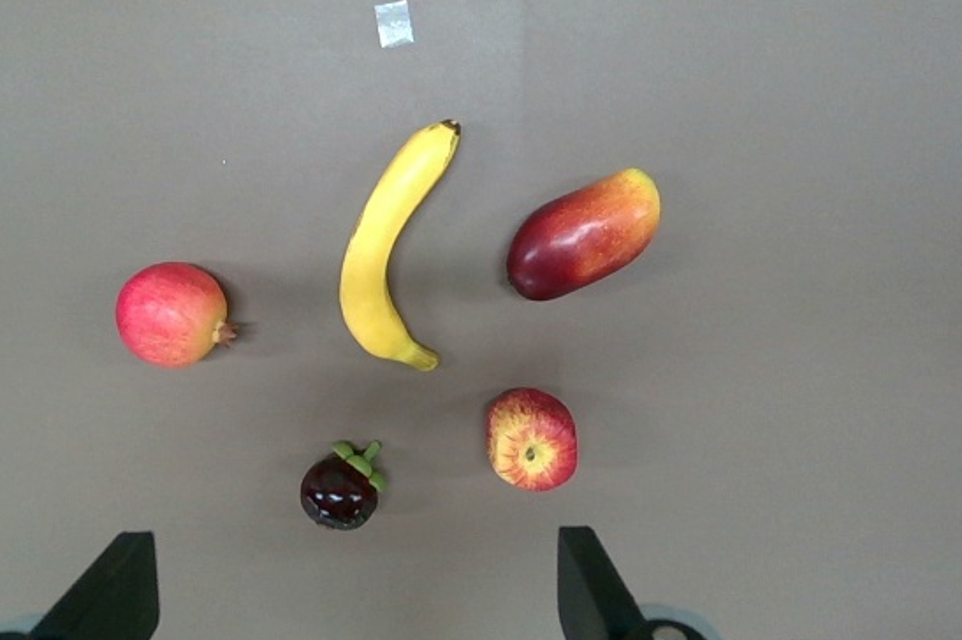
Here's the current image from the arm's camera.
To move the view from the dark mangosteen over to the mango-like fruit near (x=584, y=231), should the frame pan right or left? -> Right
Which way would a fan aimed from the pinkish-red round fruit near (x=173, y=312) at the mango-like fruit near (x=584, y=231) push the air, right or left as seen by the camera? -> Right
Turned a quarter turn counterclockwise, would the pinkish-red round fruit near (x=173, y=312) sit above the banana in the picture? -> No
Cropping steadily from the left border, which object starts losing pixels first: the apple or the banana? -> The banana
